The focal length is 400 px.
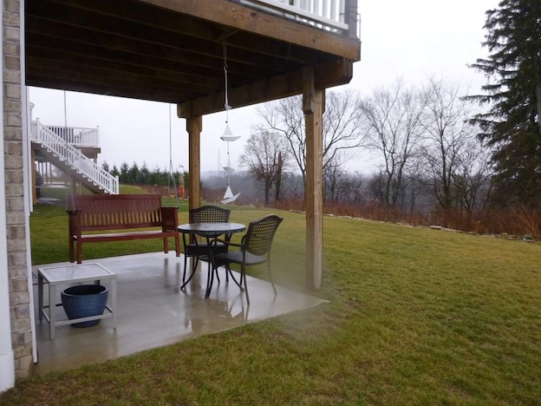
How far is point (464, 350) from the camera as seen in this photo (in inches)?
112

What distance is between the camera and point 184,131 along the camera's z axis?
6.26 metres

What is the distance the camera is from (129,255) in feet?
19.7

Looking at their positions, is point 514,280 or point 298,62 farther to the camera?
point 514,280

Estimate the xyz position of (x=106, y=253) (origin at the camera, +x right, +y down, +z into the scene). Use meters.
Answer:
(-2.59, 0.80, 6.30)

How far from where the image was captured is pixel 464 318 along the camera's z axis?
11.5 ft

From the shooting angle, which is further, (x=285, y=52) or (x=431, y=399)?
(x=285, y=52)

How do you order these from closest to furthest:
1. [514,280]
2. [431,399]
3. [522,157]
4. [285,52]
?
[431,399], [285,52], [514,280], [522,157]

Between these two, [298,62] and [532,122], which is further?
[532,122]

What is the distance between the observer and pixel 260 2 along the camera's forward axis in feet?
9.72

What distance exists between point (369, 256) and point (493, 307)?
2.47m

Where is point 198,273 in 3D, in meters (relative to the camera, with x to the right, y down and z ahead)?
(-0.89, 0.86, 4.90)

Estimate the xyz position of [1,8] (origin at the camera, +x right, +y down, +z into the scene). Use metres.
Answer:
(-1.43, -1.03, 2.12)

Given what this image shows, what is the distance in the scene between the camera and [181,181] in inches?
332

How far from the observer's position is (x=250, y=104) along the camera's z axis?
502 centimetres

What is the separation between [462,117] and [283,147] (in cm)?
841

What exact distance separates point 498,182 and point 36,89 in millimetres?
13889

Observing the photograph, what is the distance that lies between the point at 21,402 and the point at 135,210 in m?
3.81

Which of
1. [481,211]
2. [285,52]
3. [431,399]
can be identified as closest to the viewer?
[431,399]

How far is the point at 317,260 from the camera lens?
4089 millimetres

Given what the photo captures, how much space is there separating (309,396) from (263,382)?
28cm

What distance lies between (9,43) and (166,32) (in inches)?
58.4

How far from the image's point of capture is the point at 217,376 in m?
2.36
